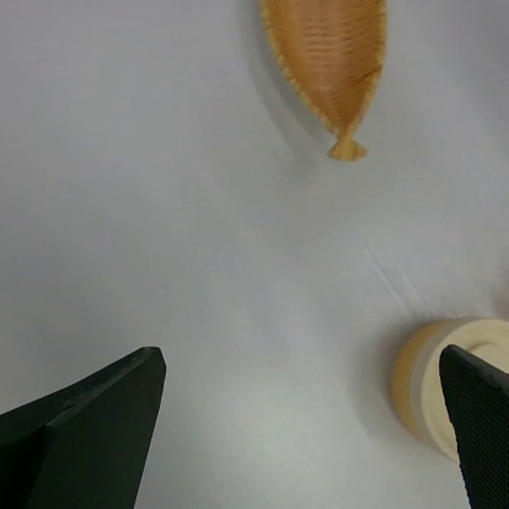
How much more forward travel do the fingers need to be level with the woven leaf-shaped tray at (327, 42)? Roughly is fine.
0.36 meters
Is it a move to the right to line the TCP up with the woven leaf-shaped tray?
yes
